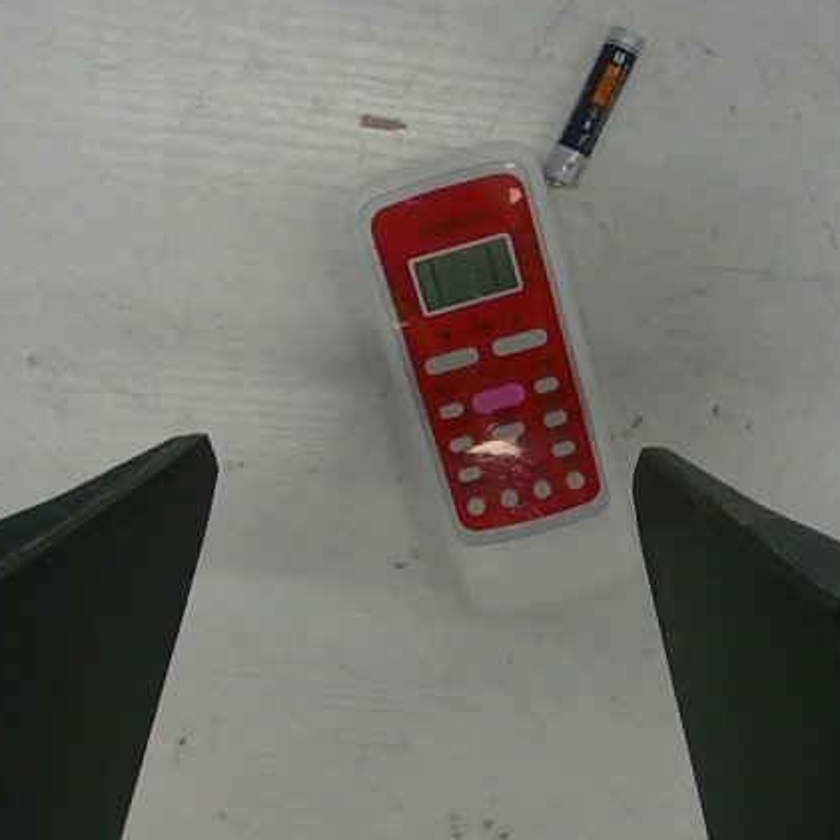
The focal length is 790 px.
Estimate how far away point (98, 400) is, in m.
0.23
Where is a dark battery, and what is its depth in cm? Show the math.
Pixel: (563, 166)
Edges: (555, 185), (630, 31)
Apparent span = sqrt((630 - 555)^2 + (185 - 31)^2) = 171 px
Actual span: about 4.3 cm
Distance from the camera = focal length * actual span / apparent span = 790 * 4.3 / 171 = 19.9 cm
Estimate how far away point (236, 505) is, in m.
0.24
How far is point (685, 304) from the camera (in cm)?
22.7
